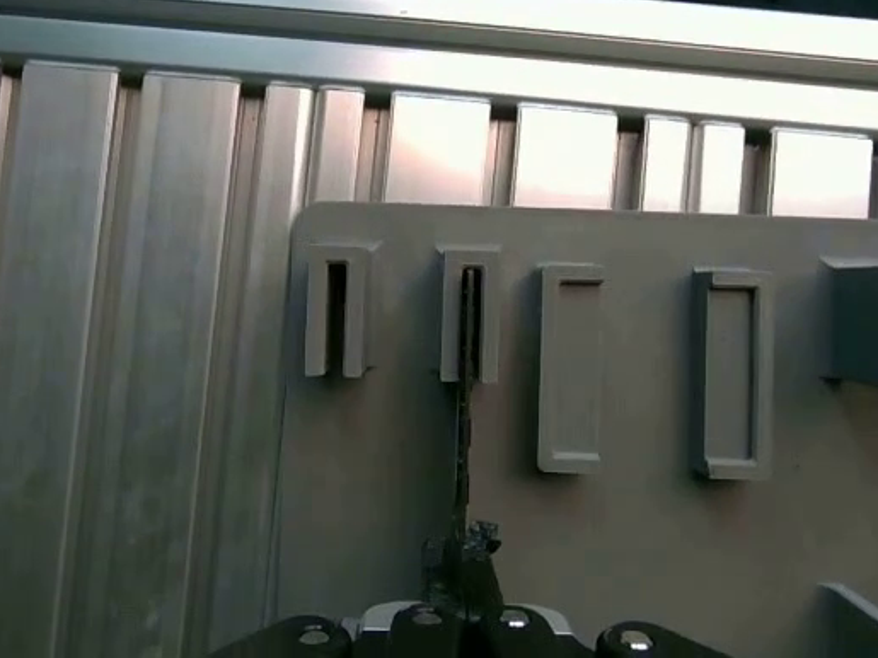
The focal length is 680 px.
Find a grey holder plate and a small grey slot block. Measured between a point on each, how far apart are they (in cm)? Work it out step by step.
Grey holder plate: pixel (675, 469), depth ≈ 19.4 cm
Small grey slot block: pixel (732, 299), depth ≈ 19.1 cm
Gap across the image ≈ 5.2 cm
Depth gap = 19.4 − 19.1 = 0.3 cm
Straight-line distance = √(gap across the image² + depth gap²) = √(5.2² + 0.3²) = 5.2 cm
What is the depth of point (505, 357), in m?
0.199
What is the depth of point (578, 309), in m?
0.192
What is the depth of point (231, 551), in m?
0.206
